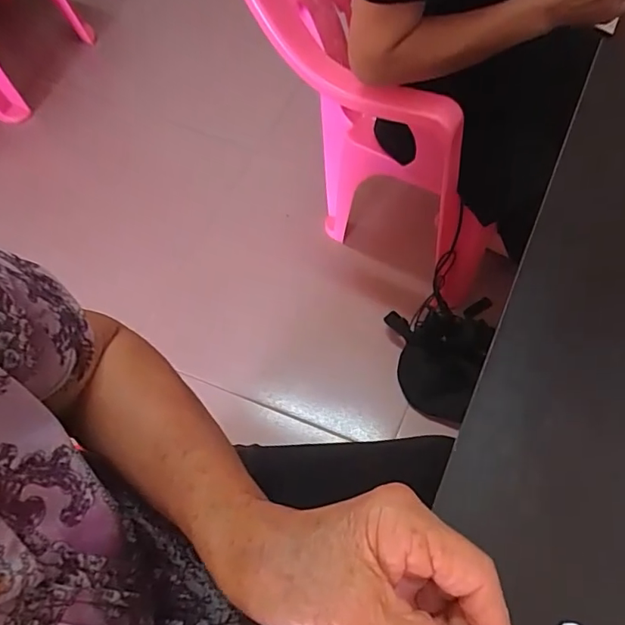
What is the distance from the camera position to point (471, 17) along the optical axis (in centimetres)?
66.1

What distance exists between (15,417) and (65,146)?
2.038m

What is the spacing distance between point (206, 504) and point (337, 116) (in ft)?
2.932

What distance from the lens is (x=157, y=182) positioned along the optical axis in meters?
2.128

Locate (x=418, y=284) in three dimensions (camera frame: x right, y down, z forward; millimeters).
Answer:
(257, -61, 1198)

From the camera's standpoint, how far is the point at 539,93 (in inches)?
28.57

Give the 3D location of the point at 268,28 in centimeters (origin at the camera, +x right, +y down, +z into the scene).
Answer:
(-5.1, -40.0, 80.2)

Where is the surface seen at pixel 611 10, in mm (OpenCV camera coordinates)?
(372, -372, 622)

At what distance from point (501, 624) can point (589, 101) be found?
377mm

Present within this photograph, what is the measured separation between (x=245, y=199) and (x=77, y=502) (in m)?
1.965

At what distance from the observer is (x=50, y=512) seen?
25.5 cm

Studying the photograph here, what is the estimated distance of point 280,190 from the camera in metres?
2.081

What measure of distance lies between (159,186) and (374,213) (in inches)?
44.66

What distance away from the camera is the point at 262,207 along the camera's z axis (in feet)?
7.032

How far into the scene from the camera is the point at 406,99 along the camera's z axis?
0.757m

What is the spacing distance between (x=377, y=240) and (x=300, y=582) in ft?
3.840

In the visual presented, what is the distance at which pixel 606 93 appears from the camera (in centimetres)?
39.3

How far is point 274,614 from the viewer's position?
0.196 meters
